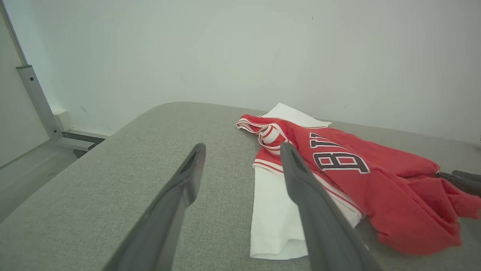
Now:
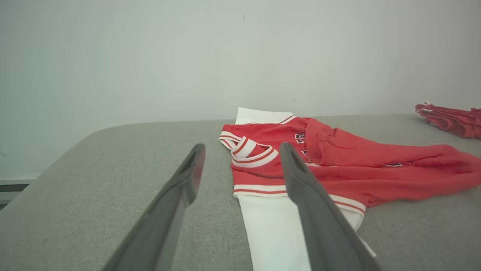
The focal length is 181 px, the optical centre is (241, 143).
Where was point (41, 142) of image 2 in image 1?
[114, 105]
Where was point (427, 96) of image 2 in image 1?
out of view
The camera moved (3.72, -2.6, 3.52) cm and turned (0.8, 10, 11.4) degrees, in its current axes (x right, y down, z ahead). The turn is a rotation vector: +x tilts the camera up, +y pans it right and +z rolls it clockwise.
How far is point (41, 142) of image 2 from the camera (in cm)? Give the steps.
In image 1: (114, 105)
Lens distortion: too large to triangulate
Depth ≈ 59.4 cm
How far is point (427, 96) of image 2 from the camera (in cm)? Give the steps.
In image 1: out of view, so can't triangulate
Depth ≈ 70.1 cm
